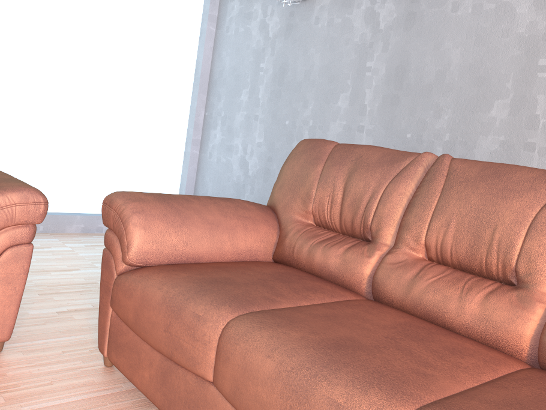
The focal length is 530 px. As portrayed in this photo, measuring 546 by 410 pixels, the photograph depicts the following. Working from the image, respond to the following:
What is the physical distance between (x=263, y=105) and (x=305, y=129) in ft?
1.66

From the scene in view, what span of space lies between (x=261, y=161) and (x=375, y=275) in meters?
2.36

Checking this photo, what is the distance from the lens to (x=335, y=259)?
1.90m

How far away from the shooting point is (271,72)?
3981 mm

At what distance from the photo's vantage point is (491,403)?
42.9 inches

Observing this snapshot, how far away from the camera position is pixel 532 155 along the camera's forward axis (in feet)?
8.27

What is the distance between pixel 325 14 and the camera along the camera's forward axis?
3.58m

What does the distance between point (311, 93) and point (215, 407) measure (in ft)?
8.62

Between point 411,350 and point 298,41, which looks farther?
point 298,41

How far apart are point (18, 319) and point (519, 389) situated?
1.98m

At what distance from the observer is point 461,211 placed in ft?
5.46

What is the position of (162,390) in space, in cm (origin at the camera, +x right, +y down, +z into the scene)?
(-33, 56, 161)

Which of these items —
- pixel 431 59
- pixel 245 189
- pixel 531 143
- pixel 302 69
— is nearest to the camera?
pixel 531 143

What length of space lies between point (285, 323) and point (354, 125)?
7.17 ft

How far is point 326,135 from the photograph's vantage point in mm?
3530

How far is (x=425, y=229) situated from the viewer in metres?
1.74

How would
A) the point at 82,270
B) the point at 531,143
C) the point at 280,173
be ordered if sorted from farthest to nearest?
1. the point at 82,270
2. the point at 531,143
3. the point at 280,173

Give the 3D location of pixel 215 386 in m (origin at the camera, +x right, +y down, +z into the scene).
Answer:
(-0.15, 0.48, 1.41)

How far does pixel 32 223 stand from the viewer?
6.31 feet

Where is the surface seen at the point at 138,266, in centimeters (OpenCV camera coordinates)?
(-47, 21, 184)

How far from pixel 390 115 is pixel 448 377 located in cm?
217

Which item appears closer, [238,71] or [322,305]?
[322,305]

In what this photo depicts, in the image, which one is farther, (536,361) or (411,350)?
(536,361)
